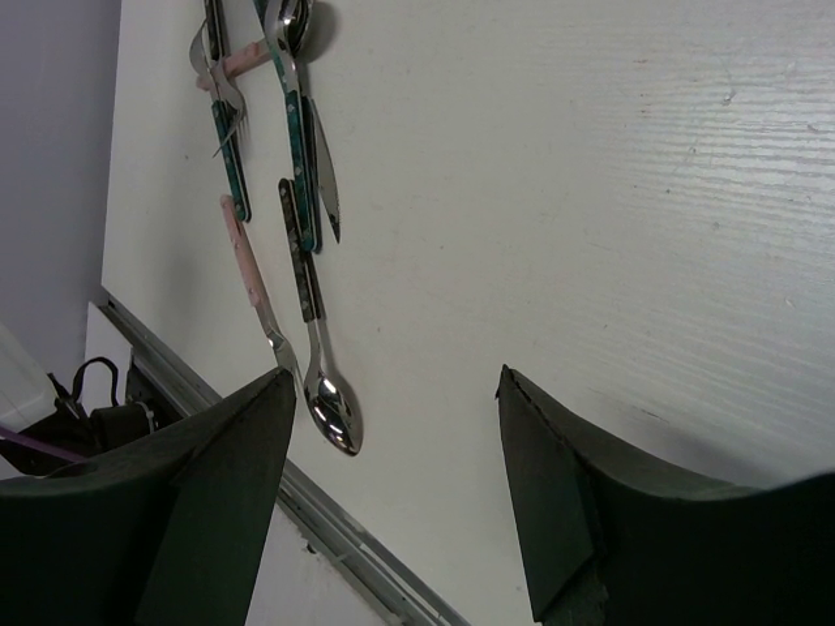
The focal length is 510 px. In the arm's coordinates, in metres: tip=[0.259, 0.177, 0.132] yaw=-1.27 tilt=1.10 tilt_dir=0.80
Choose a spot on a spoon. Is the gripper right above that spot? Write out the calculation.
Spoon: pixel (337, 423)
Going straight down, the gripper lands at: (583, 360)
Gap right in the picture ~ -0.174 m
Gap up in the picture ~ -0.052 m
Picture right, in the arm's axes = (cos(yaw), sin(yaw)) = (cos(-1.27), sin(-1.27)) = (0.296, -0.955)
Picture up, in the arm's axes = (-sin(yaw), cos(yaw)) = (0.955, 0.296)
Move = gap right * picture right + gap up * picture up = -0.174 * (0.296, -0.955) + (-0.052) * (0.955, 0.296) = (-0.101, 0.151) m
Target = tip + move = (0.259, 0.177) + (-0.101, 0.151) = (0.158, 0.328) m
Length of the move = sqrt((-0.101)**2 + 0.151**2) = 0.182 m
Lined up (within 0.02 m)? 0.182 >= 0.02, so no
